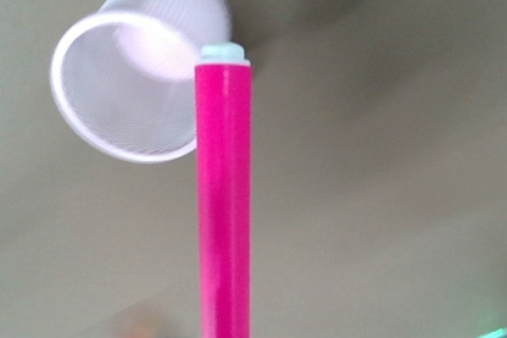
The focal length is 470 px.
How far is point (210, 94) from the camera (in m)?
0.113
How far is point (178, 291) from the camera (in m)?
0.528
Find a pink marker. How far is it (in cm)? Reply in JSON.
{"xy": [222, 77], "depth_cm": 11.1}
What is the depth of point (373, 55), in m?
0.329
